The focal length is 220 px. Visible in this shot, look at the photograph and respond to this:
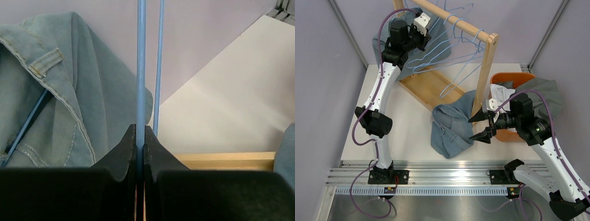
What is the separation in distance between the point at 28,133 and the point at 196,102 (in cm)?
45.5

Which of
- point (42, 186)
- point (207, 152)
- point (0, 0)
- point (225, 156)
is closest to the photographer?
point (42, 186)

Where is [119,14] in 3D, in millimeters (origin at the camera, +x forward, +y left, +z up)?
(360, 48, 161)

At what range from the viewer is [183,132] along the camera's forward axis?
22.62 inches

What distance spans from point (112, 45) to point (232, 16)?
1.301ft

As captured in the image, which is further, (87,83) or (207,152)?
(207,152)

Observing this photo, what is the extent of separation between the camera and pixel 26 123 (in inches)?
9.64

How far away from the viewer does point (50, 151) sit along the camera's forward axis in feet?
0.846

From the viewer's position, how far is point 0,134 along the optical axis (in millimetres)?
215

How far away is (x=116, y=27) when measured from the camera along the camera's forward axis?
369 mm

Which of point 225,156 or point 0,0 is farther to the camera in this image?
point 225,156

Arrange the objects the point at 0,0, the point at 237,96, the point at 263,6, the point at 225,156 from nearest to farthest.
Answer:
the point at 0,0, the point at 225,156, the point at 237,96, the point at 263,6

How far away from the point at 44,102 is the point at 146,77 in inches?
11.05

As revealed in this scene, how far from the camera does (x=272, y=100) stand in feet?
1.835

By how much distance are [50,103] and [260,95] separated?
20.33 inches

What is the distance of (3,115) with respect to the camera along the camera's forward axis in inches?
8.55

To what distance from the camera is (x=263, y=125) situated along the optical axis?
53.3 cm

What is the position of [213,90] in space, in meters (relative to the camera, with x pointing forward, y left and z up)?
(0.615, -0.185, 0.058)

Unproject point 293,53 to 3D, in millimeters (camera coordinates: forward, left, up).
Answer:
(612, -415, 163)

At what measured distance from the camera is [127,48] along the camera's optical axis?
41.6cm

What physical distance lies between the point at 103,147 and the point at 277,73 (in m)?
0.519

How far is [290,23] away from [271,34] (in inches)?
3.53

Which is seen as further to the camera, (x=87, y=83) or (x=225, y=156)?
(x=225, y=156)
